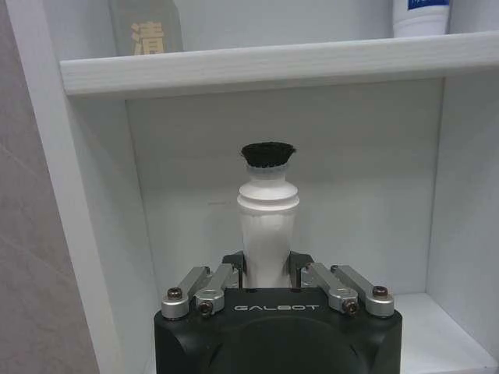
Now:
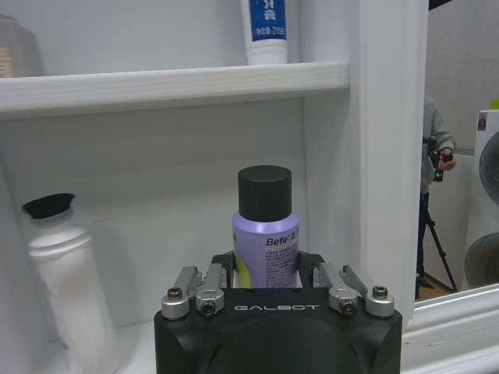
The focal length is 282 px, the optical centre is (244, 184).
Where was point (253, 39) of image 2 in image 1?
[409, 7]
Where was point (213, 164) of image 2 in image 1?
[335, 147]
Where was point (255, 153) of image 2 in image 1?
[381, 137]
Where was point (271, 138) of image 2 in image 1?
[401, 121]
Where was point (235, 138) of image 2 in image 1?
[361, 120]
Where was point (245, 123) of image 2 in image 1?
[375, 104]
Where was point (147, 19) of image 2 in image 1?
out of view
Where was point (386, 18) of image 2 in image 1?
out of view
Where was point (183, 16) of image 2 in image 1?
out of view
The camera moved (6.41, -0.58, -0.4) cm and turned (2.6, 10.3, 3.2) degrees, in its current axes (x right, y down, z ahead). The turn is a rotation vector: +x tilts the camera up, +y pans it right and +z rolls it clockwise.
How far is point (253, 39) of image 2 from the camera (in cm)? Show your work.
Match in image 1: (409, 7)
Lens distortion: small
With the camera's turn undone = (409, 7) rotated by (-2.6, -10.3, -3.2) degrees = (335, 30)
Shift in x = 335 − 253 = 82 px
Pixels from centre = 335 − 244 = 91 px
Depth = (focal length × move right − pixels from centre × move ahead) ÷ shift = (282 × 6.41 − 91 × (-0.4)) ÷ 82 = (1807.62 − (-36.4)) ÷ 82 = 1844.02 ÷ 82 = 22.5 cm
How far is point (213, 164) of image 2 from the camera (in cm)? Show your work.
Match in image 1: (335, 147)
Lens distortion: small
With the camera's turn undone = (335, 147) rotated by (-2.6, -10.3, -3.2) degrees = (280, 158)
Shift in x = 280 − 213 = 67 px
Pixels from centre = 280 − 244 = 36 px
Depth = (focal length × move right − pixels from centre × move ahead) ÷ shift = (282 × 6.41 − 36 × (-0.4)) ÷ 67 = (1807.62 − (-14.4)) ÷ 67 = 1822.02 ÷ 67 = 27.2 cm
